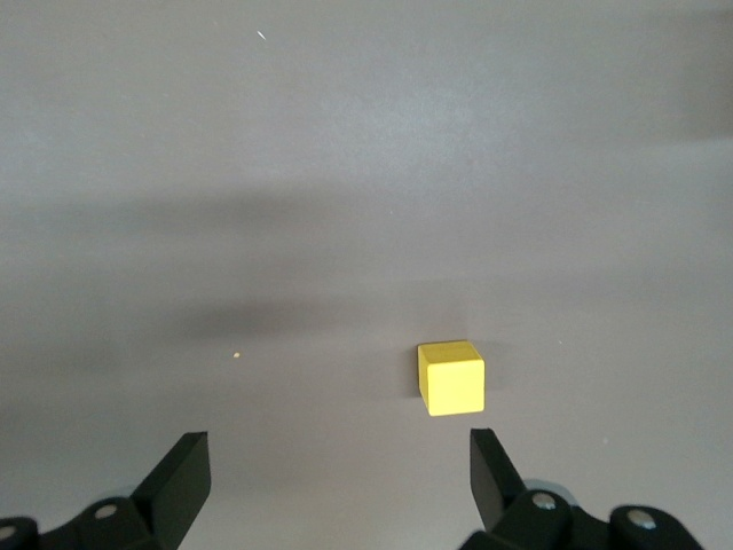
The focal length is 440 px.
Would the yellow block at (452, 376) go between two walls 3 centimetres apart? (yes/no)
No
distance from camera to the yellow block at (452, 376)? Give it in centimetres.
Maybe 38.0 centimetres.
